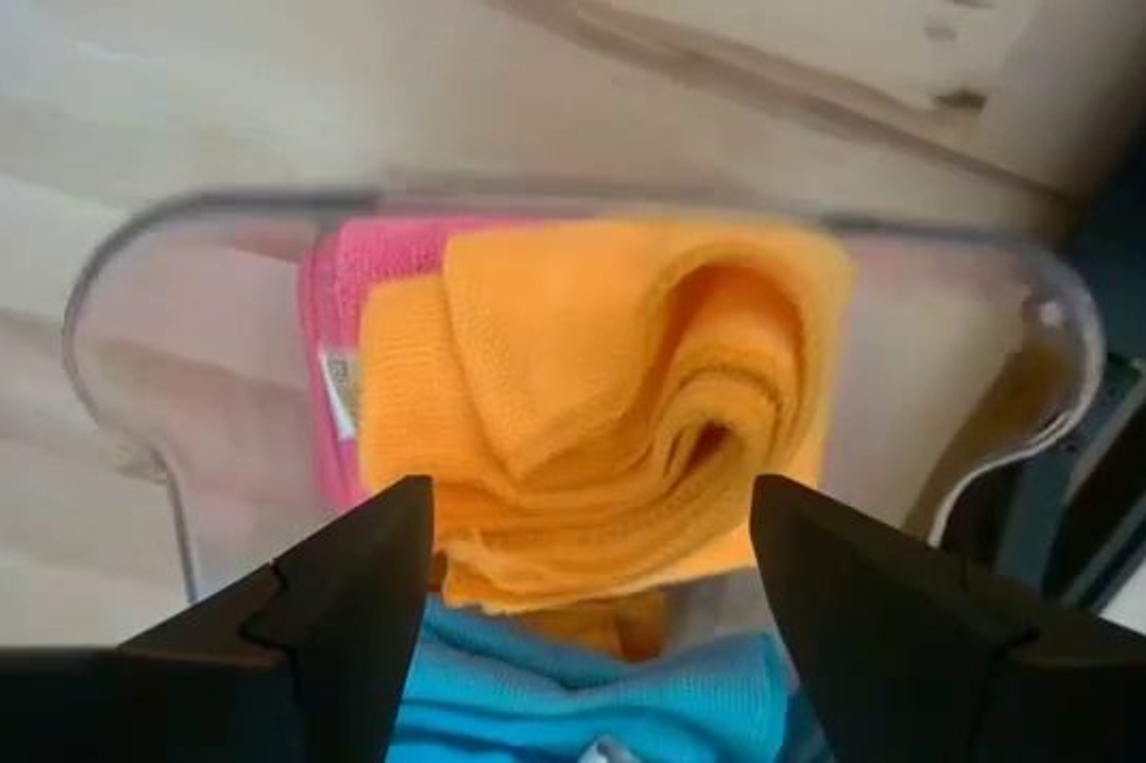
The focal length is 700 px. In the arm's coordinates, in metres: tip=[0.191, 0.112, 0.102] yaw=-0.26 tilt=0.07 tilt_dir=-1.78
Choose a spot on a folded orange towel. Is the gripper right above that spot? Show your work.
Folded orange towel: pixel (606, 400)
Spot straight below the gripper: (580, 329)
Gap right in the picture ≈ 0.007 m
Gap up in the picture ≈ -0.017 m
Picture right, in the arm's axes = (cos(yaw), sin(yaw)) = (cos(-0.26), sin(-0.26)) = (0.966, -0.257)
Picture up, in the arm's axes = (-sin(yaw), cos(yaw)) = (0.257, 0.966)
Move = gap right × picture right + gap up × picture up = 0.007 × (0.966, -0.257) + (-0.017) × (0.257, 0.966) = (0.002, -0.018) m
New position = tip + move = (0.191, 0.112) + (0.002, -0.018) = (0.193, 0.094) m
Distance to move = √(0.002² + (-0.018)²) = 0.018 m
Lined up (within 0.02 m)? 0.018 < 0.02, so yes
